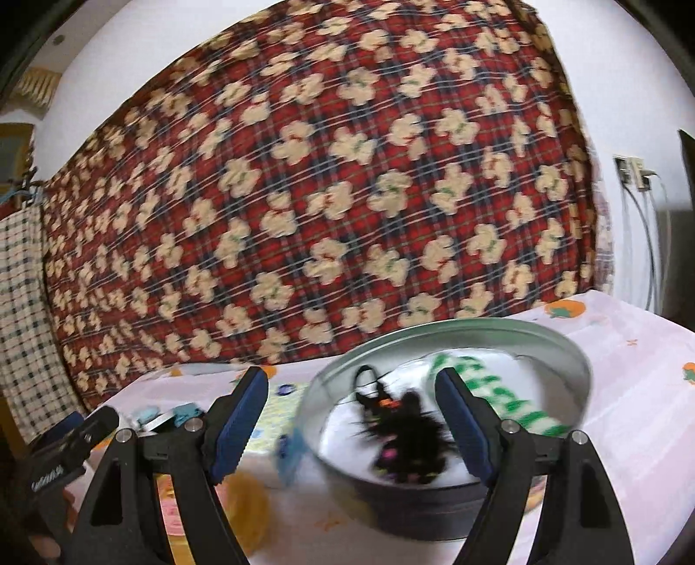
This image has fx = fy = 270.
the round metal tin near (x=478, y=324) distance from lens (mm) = 320
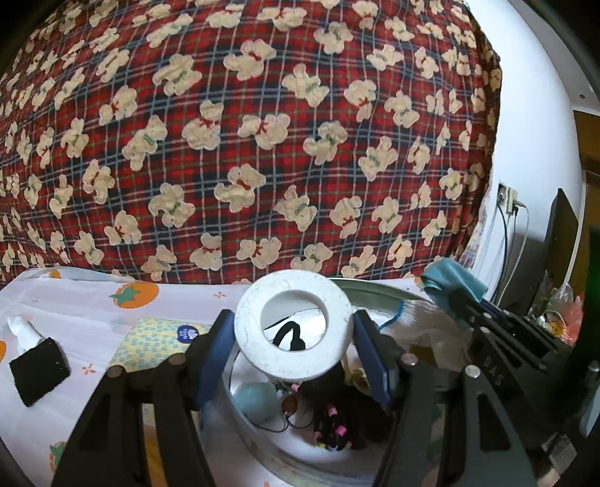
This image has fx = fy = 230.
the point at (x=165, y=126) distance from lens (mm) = 255
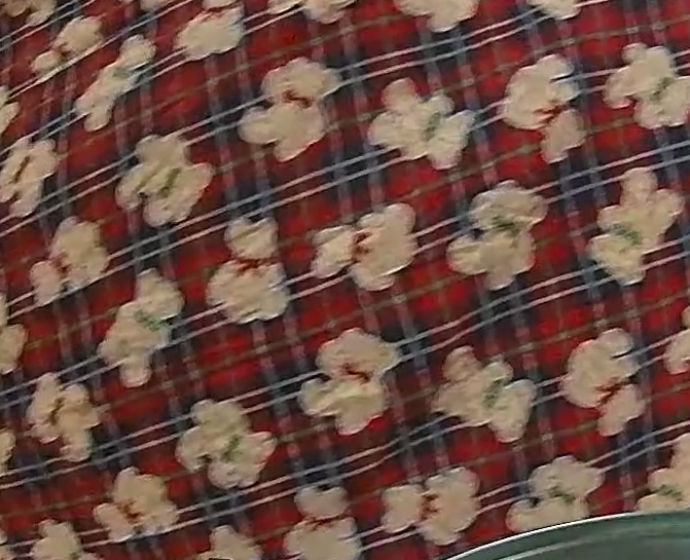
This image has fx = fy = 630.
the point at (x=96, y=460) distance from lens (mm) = 481
